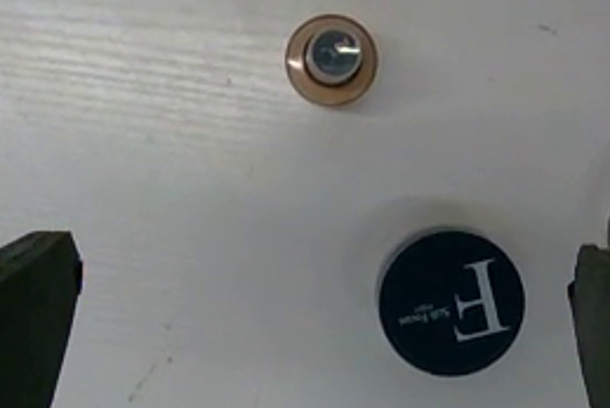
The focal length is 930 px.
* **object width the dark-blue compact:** 0.063 m
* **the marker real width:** no marker visible
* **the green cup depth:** no green cup in this image
